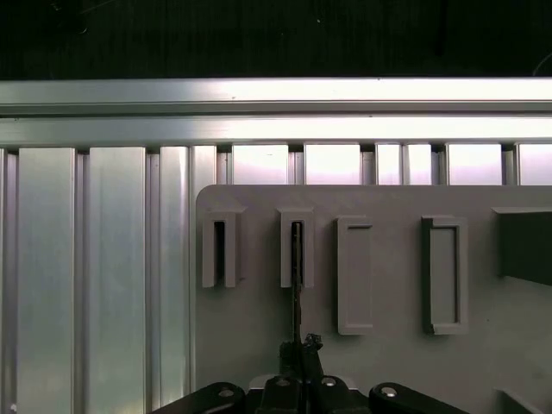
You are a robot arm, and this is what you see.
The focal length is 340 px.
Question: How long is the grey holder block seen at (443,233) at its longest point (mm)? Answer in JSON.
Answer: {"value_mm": 58}

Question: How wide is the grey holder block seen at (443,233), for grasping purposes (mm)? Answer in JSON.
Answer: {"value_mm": 21}

